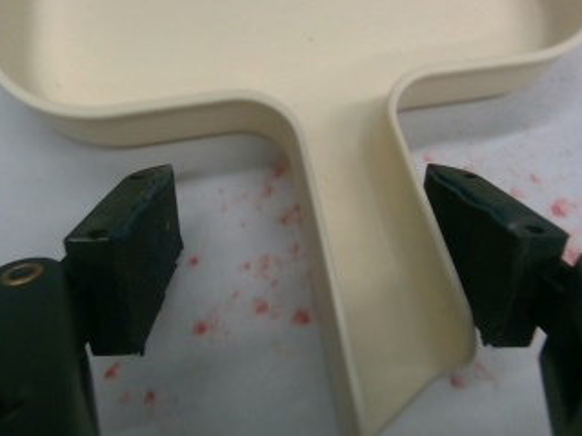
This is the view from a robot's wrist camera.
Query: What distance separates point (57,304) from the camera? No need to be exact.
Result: 6 centimeters
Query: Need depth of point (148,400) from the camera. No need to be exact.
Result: 9 centimeters
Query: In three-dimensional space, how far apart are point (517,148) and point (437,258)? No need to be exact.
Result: 6 centimeters
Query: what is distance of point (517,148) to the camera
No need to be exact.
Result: 12 centimeters
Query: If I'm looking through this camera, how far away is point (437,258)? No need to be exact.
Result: 9 centimeters
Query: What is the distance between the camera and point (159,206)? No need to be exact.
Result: 9 centimeters
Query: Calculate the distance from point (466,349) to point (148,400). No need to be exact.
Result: 7 centimeters
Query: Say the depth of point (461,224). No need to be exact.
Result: 9 centimeters
